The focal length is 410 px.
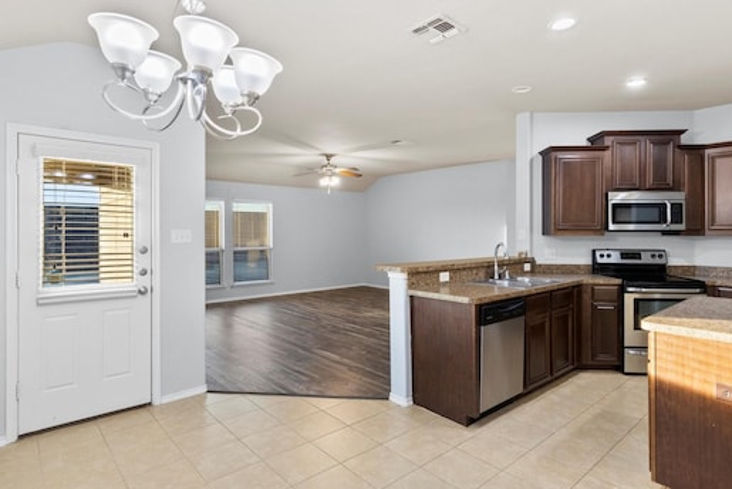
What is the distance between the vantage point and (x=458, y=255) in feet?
26.6

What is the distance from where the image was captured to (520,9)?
2.31 metres

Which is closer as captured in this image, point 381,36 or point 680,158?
point 381,36

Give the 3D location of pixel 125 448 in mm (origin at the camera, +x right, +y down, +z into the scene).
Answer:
(-1490, 1260, 2609)

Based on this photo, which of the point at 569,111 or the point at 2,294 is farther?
the point at 569,111

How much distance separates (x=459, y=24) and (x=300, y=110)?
2189mm

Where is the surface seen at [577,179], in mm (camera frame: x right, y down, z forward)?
(2113, -652, 4114)

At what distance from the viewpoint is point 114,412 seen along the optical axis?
3.08m

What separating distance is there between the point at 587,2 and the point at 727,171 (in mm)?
2766

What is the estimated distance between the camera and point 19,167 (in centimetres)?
265

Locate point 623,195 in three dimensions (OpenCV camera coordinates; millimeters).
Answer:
(2501, -483, 4016)

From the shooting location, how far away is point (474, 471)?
7.69ft

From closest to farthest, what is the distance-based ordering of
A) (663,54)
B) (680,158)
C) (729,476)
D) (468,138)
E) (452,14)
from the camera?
(729,476)
(452,14)
(663,54)
(680,158)
(468,138)

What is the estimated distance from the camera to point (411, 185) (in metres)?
8.91

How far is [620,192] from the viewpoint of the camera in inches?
159

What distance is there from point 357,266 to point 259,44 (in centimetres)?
746

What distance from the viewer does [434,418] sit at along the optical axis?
9.85 ft

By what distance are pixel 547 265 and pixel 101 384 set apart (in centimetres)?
419

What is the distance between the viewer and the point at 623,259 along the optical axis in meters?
4.28

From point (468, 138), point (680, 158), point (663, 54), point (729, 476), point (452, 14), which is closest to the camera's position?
point (729, 476)

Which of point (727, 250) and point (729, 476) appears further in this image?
point (727, 250)

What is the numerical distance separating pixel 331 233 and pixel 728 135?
6.95m

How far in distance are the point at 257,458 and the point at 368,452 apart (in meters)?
0.66
